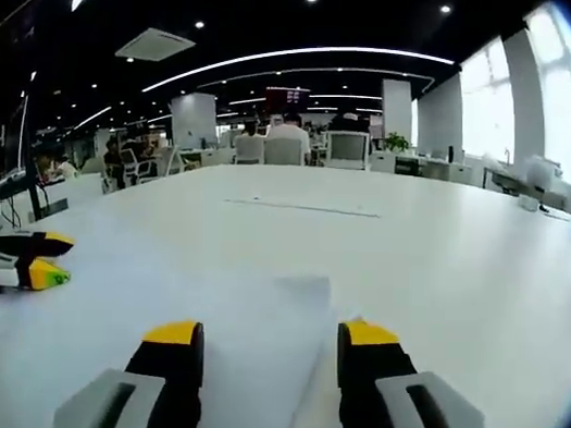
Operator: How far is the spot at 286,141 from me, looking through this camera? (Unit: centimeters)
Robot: 226.1 centimeters
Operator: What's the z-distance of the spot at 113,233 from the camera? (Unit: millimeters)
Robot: 285 millimeters
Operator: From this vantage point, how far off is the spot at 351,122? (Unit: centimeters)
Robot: 232.1 centimeters
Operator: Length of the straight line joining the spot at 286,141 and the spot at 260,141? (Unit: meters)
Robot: 1.609 meters
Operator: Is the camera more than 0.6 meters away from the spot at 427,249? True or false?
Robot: false
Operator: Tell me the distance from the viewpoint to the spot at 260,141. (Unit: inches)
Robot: 146.9 inches
